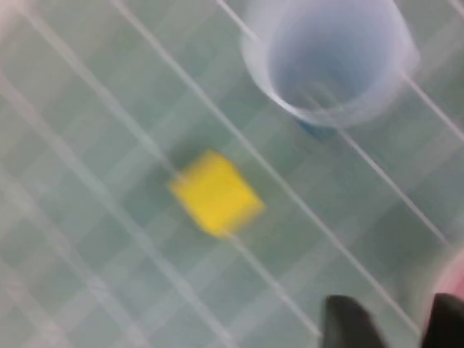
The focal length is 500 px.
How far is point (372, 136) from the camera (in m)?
0.355
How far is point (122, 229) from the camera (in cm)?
39.2
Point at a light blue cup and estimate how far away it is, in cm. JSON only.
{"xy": [332, 60], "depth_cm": 32.5}
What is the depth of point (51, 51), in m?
0.405
